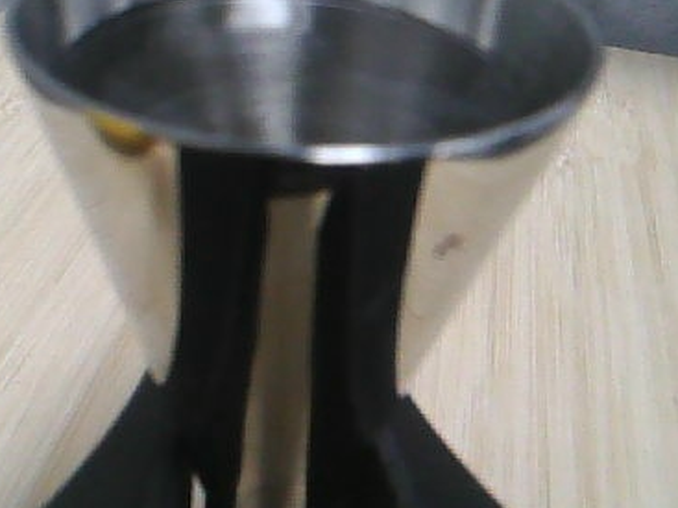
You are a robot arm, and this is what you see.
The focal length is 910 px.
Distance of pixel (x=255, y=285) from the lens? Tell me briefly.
Roughly 6.5 centimetres.
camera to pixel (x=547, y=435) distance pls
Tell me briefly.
Depth: 19.3 centimetres.
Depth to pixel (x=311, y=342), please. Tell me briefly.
Pixel (x=311, y=342) sits about 7.0 centimetres away.
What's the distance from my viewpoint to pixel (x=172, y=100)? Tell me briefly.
About 9.5 centimetres.
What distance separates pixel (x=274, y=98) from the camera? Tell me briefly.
About 10.0 centimetres.
